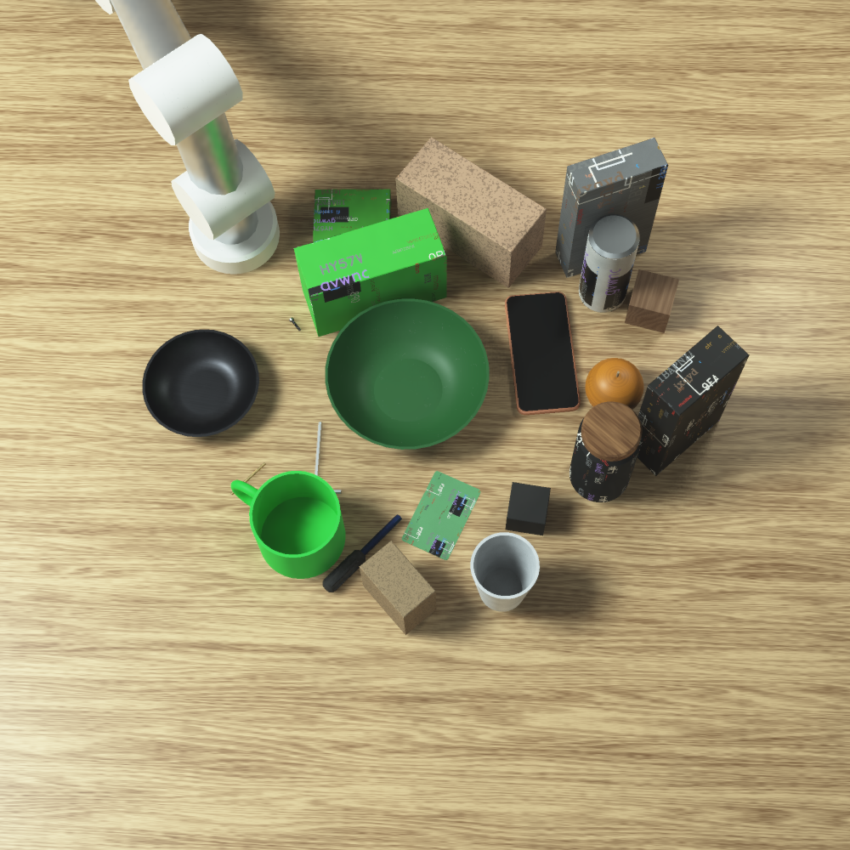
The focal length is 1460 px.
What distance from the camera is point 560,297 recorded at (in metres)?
1.622

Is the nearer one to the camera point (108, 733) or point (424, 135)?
point (108, 733)

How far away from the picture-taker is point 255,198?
1.553 meters

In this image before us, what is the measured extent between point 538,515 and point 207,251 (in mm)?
475

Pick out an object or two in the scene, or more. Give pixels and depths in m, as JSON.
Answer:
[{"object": "jar", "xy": [605, 451], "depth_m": 1.415}, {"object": "phone", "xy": [541, 354], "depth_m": 1.597}]

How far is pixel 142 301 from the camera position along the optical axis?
163.8 centimetres

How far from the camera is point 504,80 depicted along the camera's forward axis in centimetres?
173.8

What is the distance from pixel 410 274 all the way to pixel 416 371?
110 mm

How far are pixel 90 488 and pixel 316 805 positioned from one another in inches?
16.35

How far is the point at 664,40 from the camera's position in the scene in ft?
5.760

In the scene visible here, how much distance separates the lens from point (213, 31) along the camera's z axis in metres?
1.771

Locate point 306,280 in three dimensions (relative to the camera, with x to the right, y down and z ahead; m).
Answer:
(-0.125, -0.152, 1.531)

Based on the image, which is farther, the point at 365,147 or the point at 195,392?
the point at 365,147

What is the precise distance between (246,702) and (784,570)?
56.9 cm

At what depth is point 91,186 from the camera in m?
1.694

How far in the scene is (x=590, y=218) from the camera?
1526mm

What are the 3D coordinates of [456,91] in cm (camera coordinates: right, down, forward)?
(3.7, -39.7, 173.4)

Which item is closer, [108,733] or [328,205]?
[108,733]
